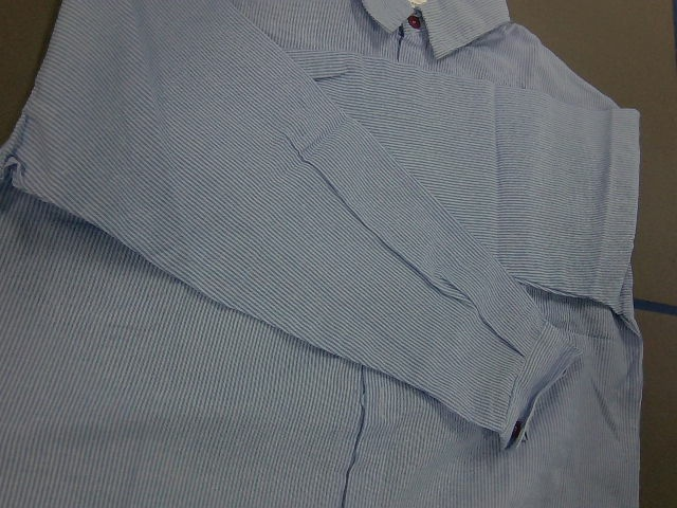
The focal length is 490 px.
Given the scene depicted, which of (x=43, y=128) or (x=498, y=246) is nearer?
(x=43, y=128)

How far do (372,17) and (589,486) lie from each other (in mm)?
433

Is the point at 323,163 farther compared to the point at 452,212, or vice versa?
the point at 452,212

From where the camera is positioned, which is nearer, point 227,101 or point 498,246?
point 227,101

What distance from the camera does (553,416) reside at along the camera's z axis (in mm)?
405

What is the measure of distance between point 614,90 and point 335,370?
0.43 m

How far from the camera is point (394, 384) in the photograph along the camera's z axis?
0.36 meters

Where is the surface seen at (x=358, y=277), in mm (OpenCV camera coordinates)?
(14, 16, 369)

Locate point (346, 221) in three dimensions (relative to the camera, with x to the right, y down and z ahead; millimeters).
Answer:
(6, -27, 375)

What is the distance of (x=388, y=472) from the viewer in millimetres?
350

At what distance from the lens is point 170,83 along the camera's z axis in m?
0.34

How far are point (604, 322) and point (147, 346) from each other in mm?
389

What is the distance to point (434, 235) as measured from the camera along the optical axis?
403 mm

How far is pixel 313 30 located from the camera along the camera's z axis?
403 mm

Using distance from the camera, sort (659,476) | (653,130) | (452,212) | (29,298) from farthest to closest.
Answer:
(653,130) > (659,476) > (452,212) > (29,298)

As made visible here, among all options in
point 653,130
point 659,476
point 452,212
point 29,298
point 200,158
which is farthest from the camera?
point 653,130

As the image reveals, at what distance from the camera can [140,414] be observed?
300mm

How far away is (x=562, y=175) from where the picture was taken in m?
0.47

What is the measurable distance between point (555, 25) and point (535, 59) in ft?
0.21

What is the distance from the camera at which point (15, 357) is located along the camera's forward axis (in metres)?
0.28

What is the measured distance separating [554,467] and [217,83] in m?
0.40

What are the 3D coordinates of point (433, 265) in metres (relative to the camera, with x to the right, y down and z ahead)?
(0.076, 0.007, 0.397)

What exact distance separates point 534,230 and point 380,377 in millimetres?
197
